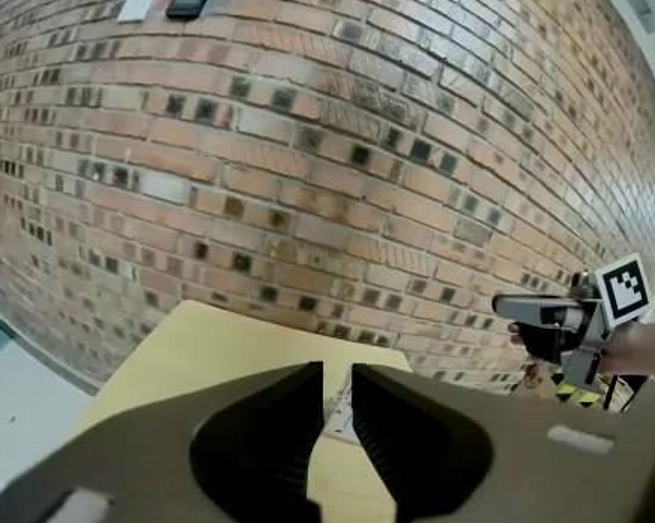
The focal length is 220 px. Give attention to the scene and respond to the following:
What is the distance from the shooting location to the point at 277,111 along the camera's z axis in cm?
39.2

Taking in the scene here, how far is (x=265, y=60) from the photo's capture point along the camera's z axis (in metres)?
0.350

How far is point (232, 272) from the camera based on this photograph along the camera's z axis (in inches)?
20.09

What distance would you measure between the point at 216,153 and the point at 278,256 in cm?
25.9

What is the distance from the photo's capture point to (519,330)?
0.242 meters

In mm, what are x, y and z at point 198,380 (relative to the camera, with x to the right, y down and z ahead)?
(-225, 207, 337)

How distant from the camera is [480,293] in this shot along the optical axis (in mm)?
583

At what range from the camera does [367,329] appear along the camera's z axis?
23.40 inches

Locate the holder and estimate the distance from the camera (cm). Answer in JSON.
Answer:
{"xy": [341, 410], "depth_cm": 31.9}

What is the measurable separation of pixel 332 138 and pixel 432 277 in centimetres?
41.2

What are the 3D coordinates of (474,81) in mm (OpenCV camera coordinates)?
(335, -414, 374)

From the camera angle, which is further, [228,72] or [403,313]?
[403,313]

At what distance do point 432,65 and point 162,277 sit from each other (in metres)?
0.807

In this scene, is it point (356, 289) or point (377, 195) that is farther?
point (356, 289)

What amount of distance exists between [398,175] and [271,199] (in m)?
0.275

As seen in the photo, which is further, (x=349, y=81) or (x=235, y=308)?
(x=235, y=308)

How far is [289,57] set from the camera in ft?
1.153

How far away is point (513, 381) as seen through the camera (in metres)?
0.792
